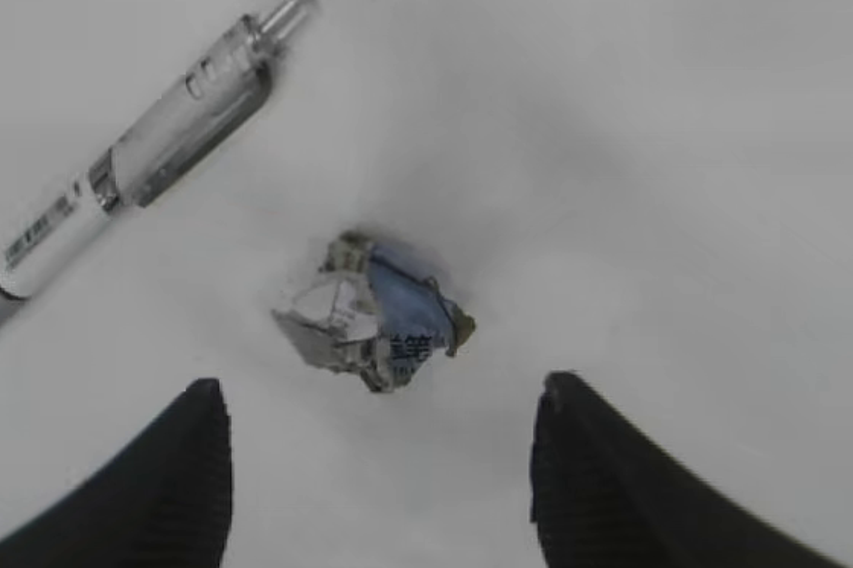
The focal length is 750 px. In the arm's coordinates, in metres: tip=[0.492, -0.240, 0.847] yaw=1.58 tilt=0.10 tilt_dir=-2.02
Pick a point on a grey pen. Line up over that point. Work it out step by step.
Grey pen: pixel (226, 86)
Going straight down, the gripper lands at: (391, 277)
Gap right in the image: about -0.035 m
Gap up in the image: about 0.040 m
Image right, in the arm's axes = (cos(yaw), sin(yaw)) = (cos(1.58), sin(1.58)) = (-0.009, 1.000)
Image up, in the arm's axes = (-sin(yaw), cos(yaw)) = (-1.000, -0.009)
Move = gap right * image right + gap up * image up = -0.035 * (-0.009, 1.000) + 0.040 * (-1.000, -0.009) = (-0.040, -0.035) m
New position = tip + move = (0.492, -0.240) + (-0.040, -0.035) = (0.452, -0.275) m
Length of the move = sqrt((-0.040)^2 + (-0.035)^2) = 0.053 m
Lined up to begin with (within 0.02 m)? 0.053 >= 0.02, so no
